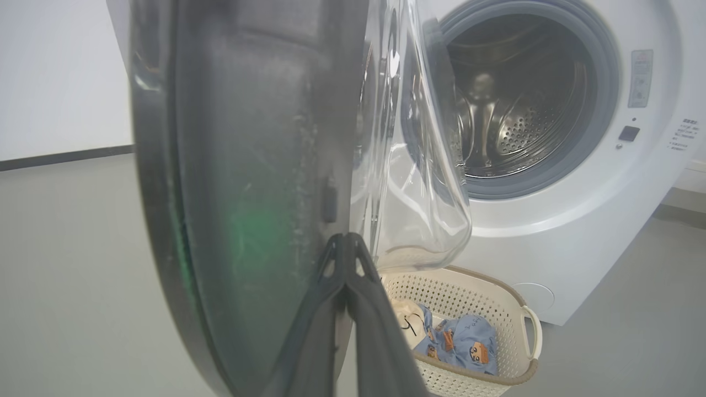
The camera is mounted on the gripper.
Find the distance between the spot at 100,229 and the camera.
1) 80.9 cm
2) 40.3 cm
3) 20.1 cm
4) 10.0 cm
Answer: 1)
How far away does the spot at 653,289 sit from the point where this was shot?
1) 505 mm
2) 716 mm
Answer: 2)
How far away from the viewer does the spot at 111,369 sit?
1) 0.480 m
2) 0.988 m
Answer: 1)
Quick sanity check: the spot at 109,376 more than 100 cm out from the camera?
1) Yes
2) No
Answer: 2)
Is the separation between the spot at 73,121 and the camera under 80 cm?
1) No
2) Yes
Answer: 1)
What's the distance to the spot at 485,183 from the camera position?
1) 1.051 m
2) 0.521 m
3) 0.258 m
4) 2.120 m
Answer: 2)
